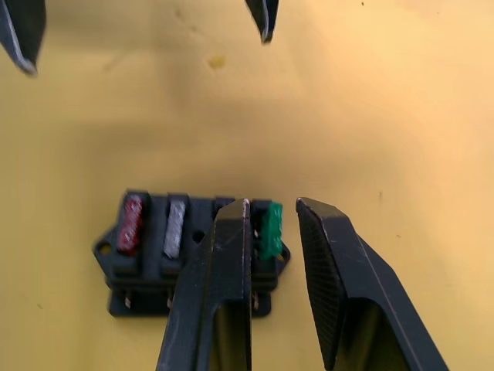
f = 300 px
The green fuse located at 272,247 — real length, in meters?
0.020
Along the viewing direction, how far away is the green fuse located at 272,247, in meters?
0.107
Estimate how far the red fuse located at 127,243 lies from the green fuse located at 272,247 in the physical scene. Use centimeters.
5.0
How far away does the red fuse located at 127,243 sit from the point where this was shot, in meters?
0.103
